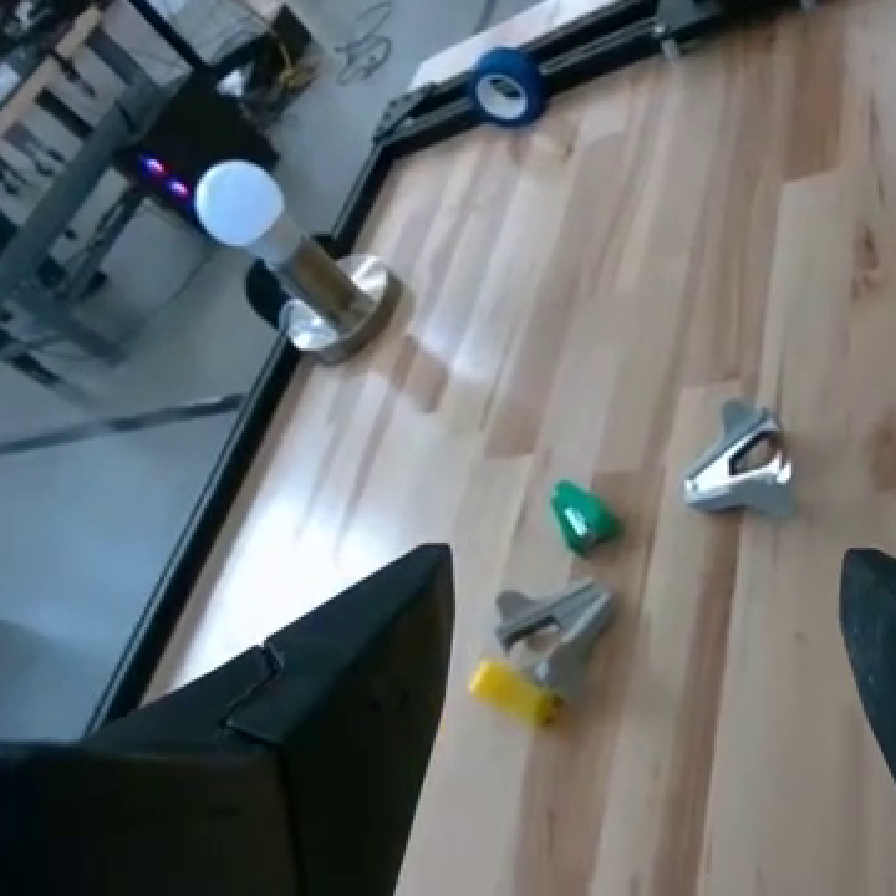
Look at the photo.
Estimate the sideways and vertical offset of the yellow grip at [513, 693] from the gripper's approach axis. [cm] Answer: The gripper should go 3.6 cm left and 16.7 cm down.
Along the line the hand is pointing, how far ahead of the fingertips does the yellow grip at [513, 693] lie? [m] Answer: 0.205 m in the pointing direction.
